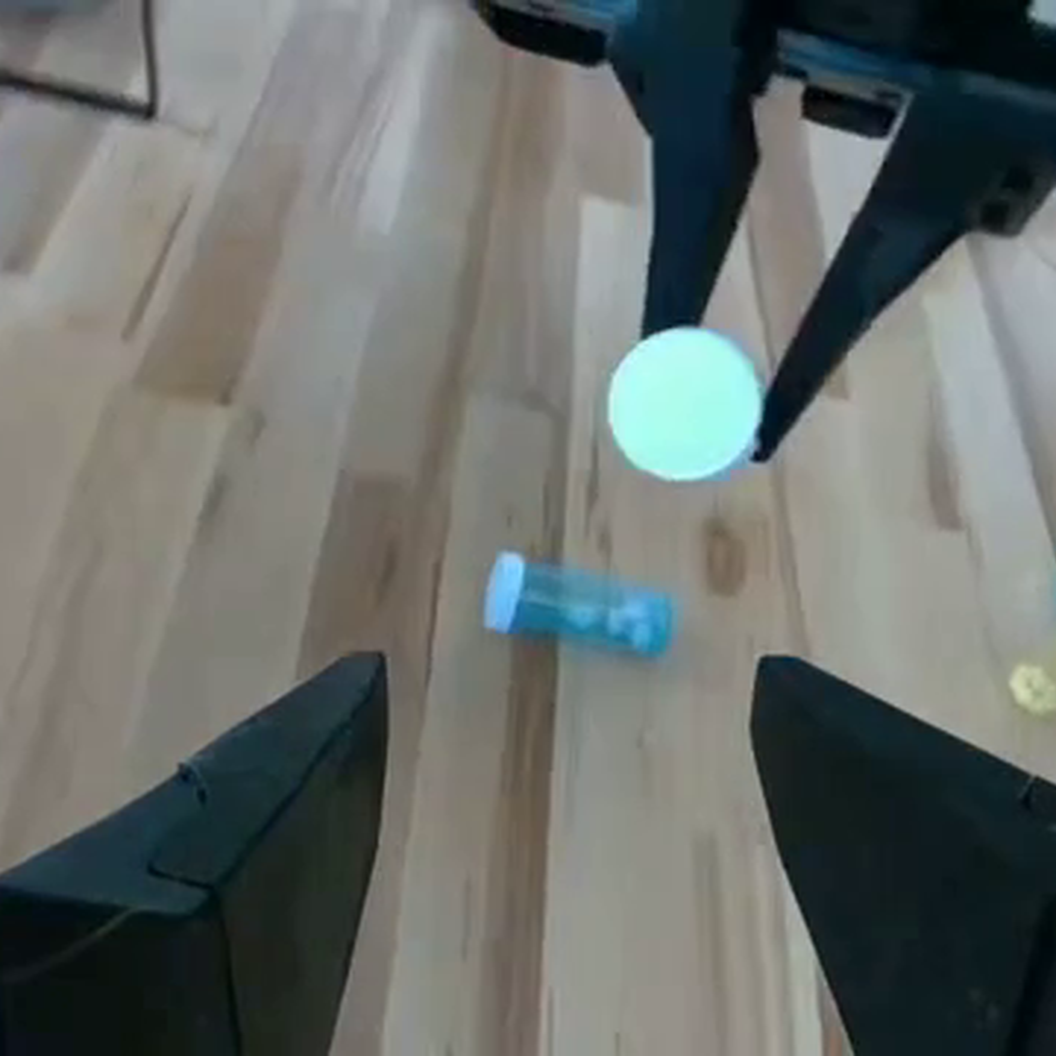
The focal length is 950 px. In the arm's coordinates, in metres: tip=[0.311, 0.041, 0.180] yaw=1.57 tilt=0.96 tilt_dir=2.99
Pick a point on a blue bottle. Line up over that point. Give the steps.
Blue bottle: pixel (579, 611)
Going straight down, the gripper lands at: (400, 981)
Offset right in the image: about 0.054 m
Offset up in the image: about 0.117 m
Image right, in the arm's axes = (cos(yaw), sin(yaw)) = (cos(1.57), sin(1.57)) = (0.001, 1.000)
Image up, in the arm's axes = (-sin(yaw), cos(yaw)) = (-1.000, 0.001)
Move = offset right * image right + offset up * image up = 0.054 * (0.001, 1.000) + 0.117 * (-1.000, 0.001) = (-0.117, 0.054) m
Target = tip + move = (0.311, 0.041) + (-0.117, 0.054) = (0.194, 0.095) m
Length of the move = sqrt((-0.117)^2 + 0.054^2) = 0.129 m
Lined up to begin with (within 0.02 m)? 0.129 >= 0.02, so no
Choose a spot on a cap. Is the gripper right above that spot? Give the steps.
Cap: pixel (687, 409)
Going straight down, the gripper lands at: (400, 981)
Offset right in the image: about 0.029 m
Offset up in the image: about 0.070 m
Image right, in the arm's axes = (cos(yaw), sin(yaw)) = (cos(1.57), sin(1.57)) = (0.001, 1.000)
Image up, in the arm's axes = (-sin(yaw), cos(yaw)) = (-1.000, 0.001)
Move = offset right * image right + offset up * image up = 0.029 * (0.001, 1.000) + 0.070 * (-1.000, 0.001) = (-0.070, 0.029) m
Target = tip + move = (0.311, 0.041) + (-0.070, 0.029) = (0.241, 0.070) m
Length of the move = sqrt((-0.070)^2 + 0.029^2) = 0.076 m
Lined up (within 0.02 m)? 0.076 >= 0.02, so no
